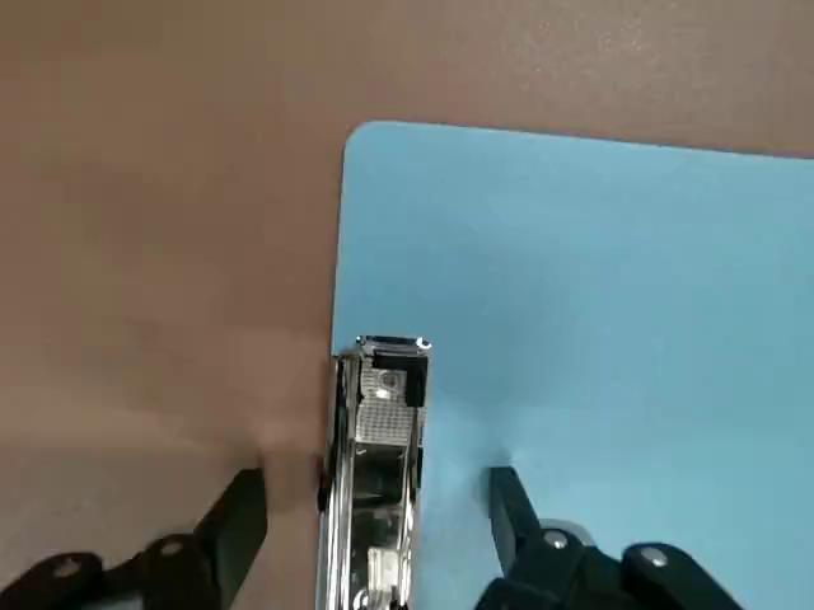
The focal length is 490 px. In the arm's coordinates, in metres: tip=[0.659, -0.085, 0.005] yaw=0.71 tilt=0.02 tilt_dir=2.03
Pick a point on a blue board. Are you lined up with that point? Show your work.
Blue board: at (608, 295)
Going straight down, the gripper lands at: (381, 479)
Gap right in the picture ~ 0.068 m
Gap up in the picture ~ 0.058 m
Picture right, in the arm's axes = (cos(yaw), sin(yaw)) = (cos(0.71), sin(0.71)) = (0.758, 0.652)
Picture up, in the arm's axes = (-sin(yaw), cos(yaw)) = (-0.652, 0.758)
Move = gap right * picture right + gap up * picture up = 0.068 * (0.758, 0.652) + 0.058 * (-0.652, 0.758) = (0.014, 0.088) m
Goal = tip + move = (0.659, -0.085) + (0.014, 0.088) = (0.673, 0.003) m
Distance to move = sqrt(0.014**2 + 0.088**2) = 0.089 m
Lined up (within 0.02 m)? 0.089 >= 0.02, so no
